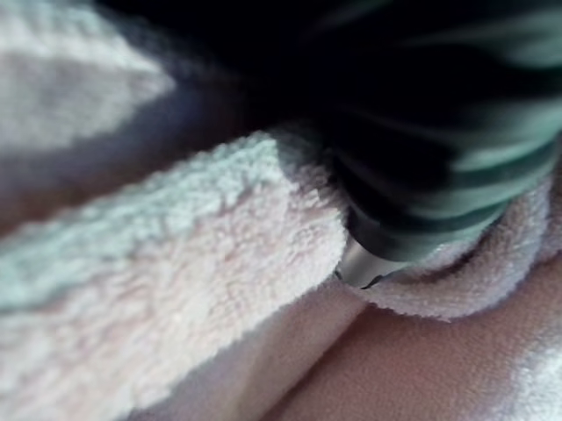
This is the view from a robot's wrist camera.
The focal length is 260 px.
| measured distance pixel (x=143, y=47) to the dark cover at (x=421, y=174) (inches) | 2.8 |
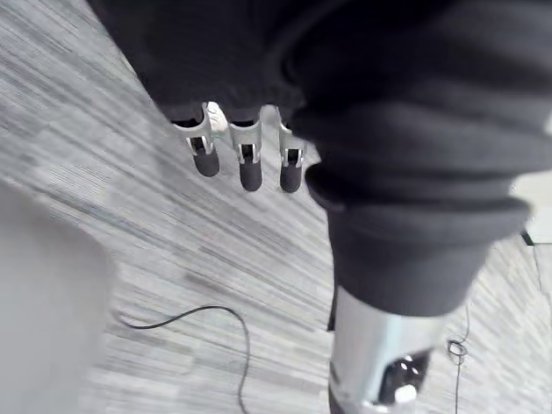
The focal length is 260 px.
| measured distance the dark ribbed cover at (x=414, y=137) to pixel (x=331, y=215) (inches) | 1.1 |
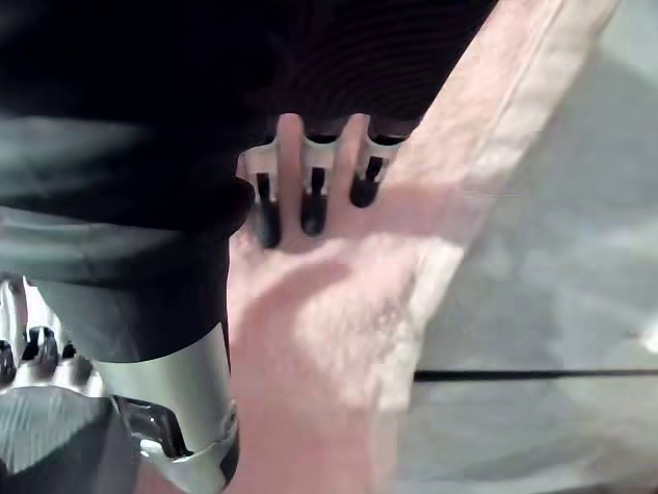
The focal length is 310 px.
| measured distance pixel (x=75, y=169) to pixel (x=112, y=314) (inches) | 1.1 |
